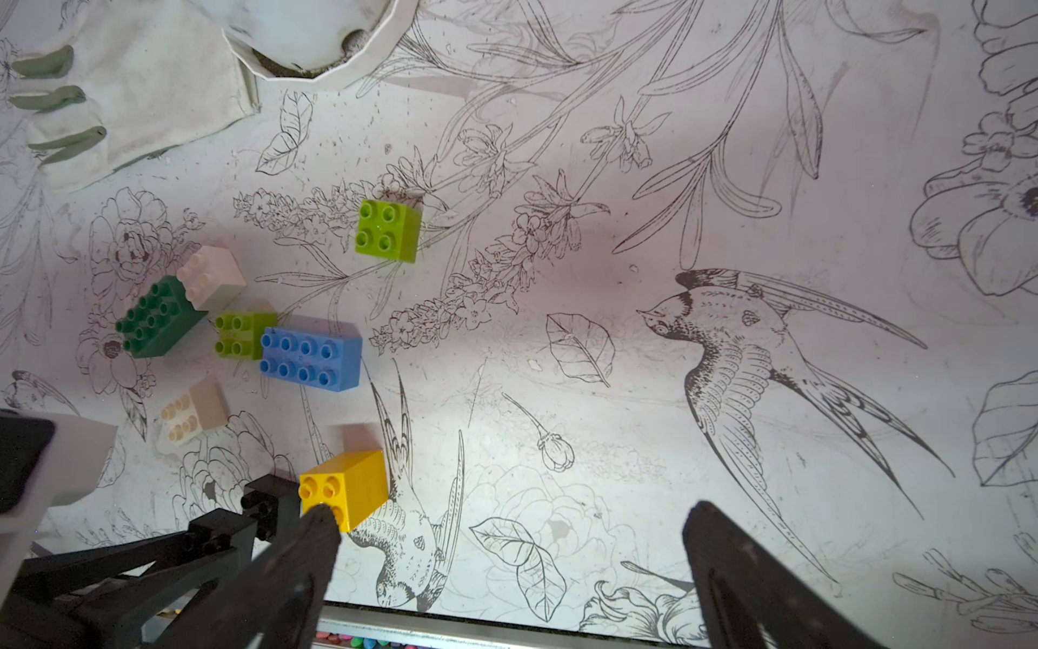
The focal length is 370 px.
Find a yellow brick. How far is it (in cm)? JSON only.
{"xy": [343, 485], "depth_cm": 21.0}
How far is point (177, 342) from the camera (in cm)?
29.8
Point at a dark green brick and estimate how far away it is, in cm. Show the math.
Position in the image: (158, 317)
Opposite edges: (125, 350), (186, 293)
Size in the image = √((186 - 125)² + (350 - 293)²) = 83 px
True size ≈ 6.4 cm
Distance = focal length × true size / size in the image = 370 × 6.4 / 83 = 28.5 cm
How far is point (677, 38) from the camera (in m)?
0.194
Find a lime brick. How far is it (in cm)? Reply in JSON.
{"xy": [241, 333], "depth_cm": 25.3}
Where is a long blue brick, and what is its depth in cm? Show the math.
Position in the image: (310, 354)
Opposite edges: (261, 354), (360, 365)
Size in the image = √((360 - 261)² + (365 - 354)²) = 100 px
True size ≈ 6.8 cm
Distance = focal length × true size / size in the image = 370 × 6.8 / 100 = 25.2 cm
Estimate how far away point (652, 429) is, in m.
0.200
